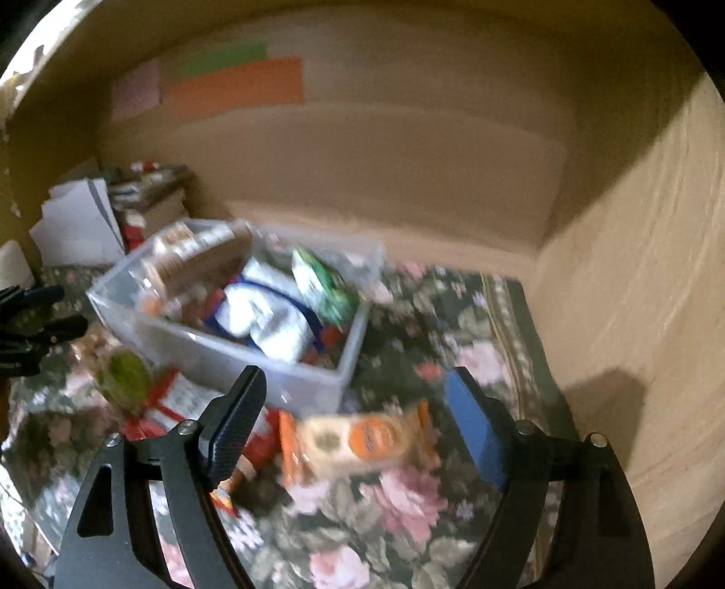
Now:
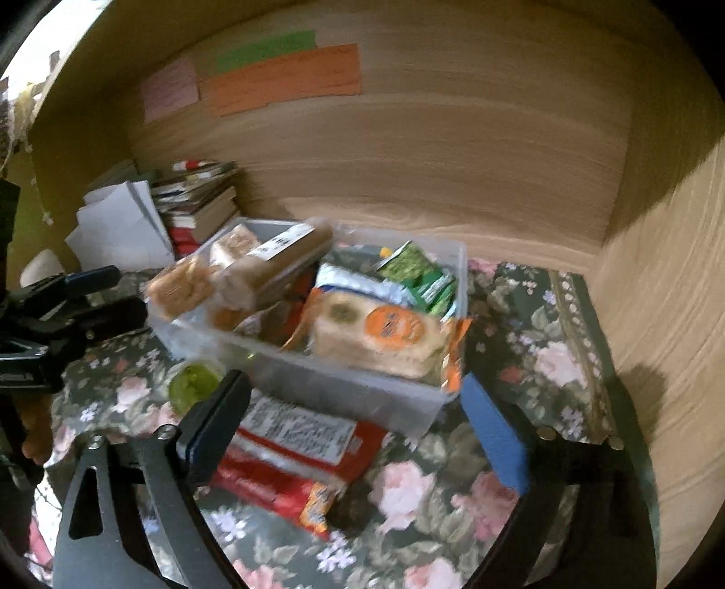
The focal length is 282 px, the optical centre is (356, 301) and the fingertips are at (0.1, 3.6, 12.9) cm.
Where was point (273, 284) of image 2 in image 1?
[192, 278]
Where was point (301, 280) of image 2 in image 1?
[224, 274]
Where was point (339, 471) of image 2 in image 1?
[248, 452]
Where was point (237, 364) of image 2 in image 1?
[162, 347]
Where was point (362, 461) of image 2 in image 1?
[270, 444]
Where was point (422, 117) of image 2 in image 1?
[360, 126]
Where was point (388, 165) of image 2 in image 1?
[327, 171]
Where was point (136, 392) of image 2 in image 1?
[82, 378]
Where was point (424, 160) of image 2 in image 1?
[360, 166]
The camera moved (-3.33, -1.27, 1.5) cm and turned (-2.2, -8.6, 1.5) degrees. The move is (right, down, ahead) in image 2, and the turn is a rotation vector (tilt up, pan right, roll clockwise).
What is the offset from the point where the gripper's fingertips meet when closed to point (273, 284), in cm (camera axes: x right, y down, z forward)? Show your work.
Match in image 1: (192, 278)
Lens distortion: too large to triangulate
Depth: about 19.4 cm
Right of the camera: about -5.9 cm
Down from the camera: about -1.2 cm
From the fingertips = (right, down, depth) - fingertips = (-5.9, -1.2, 19.4) - (0.1, 3.6, 12.9) = (-6.0, -4.8, 6.5) cm
Is that point where the fingertips would close? no
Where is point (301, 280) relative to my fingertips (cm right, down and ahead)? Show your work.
Match in image 1: (224, 274)
Lens distortion: too large to triangulate
Depth: about 21.6 cm
Right of the camera = (x - centre x) * depth / focal length = (301 - 356) * 21.6 / 282 = -4.2 cm
Down from the camera = (y - centre y) * depth / focal length = (280 - 301) * 21.6 / 282 = -1.6 cm
From the fingertips = (right, down, depth) - fingertips = (-4.2, -1.6, 21.6) - (0.1, 3.6, 12.9) = (-4.3, -5.2, 8.7) cm
Is that point where the fingertips would close? no
